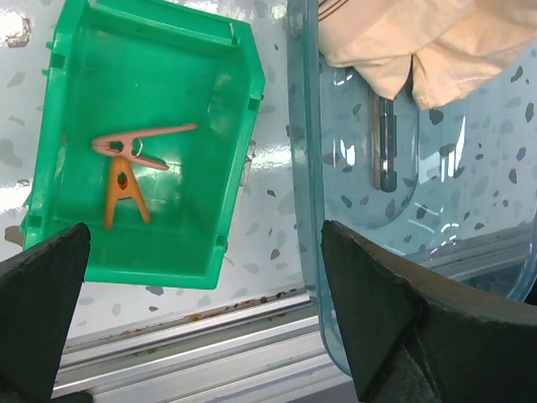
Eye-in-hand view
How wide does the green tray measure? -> The green tray has a width of 118mm.
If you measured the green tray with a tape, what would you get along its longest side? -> Physically, the green tray is about 182mm in length.
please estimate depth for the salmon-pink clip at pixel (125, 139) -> The salmon-pink clip at pixel (125, 139) appears at a camera distance of 285mm.
